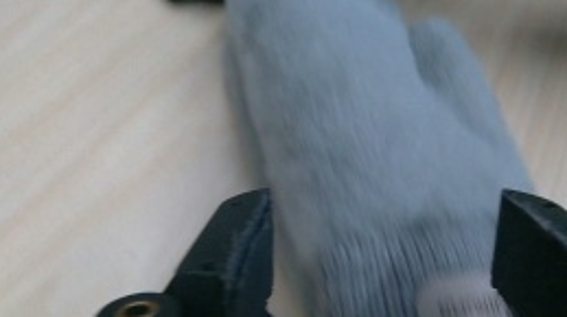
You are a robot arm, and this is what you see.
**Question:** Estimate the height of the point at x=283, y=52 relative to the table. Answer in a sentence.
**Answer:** It's 5.6 cm up.

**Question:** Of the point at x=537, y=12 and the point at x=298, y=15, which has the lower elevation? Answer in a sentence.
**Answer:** The point at x=537, y=12 is lower.

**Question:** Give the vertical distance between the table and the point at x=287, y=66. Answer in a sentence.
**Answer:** Its height is 5.6 cm.

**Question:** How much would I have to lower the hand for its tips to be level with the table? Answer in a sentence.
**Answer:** The drop is 8.8 cm.

